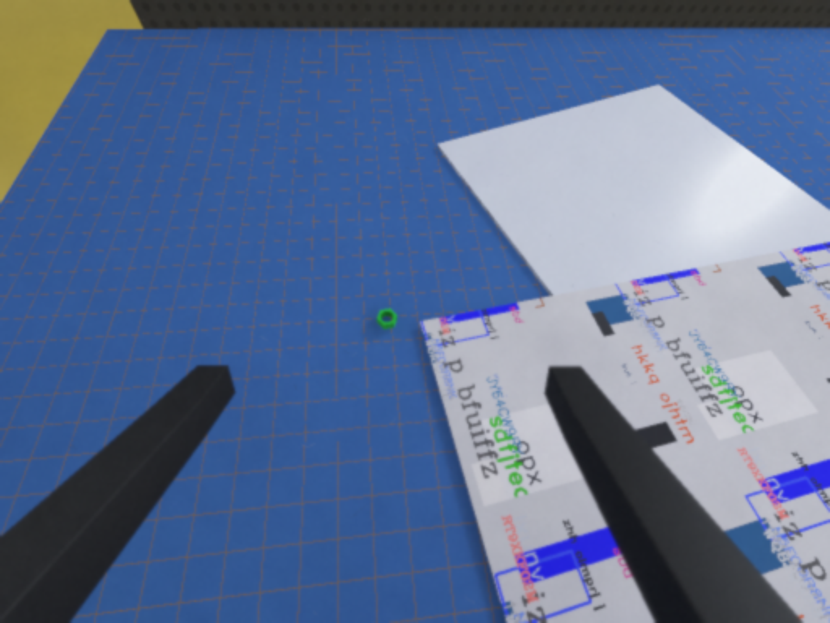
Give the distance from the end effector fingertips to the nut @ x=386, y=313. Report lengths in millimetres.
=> 106
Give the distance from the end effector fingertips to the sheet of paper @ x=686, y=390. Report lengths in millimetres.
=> 171
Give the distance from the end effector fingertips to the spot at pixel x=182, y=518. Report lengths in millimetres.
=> 123
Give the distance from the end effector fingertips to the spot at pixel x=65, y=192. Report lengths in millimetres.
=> 278
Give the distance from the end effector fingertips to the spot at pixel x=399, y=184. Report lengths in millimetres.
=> 193
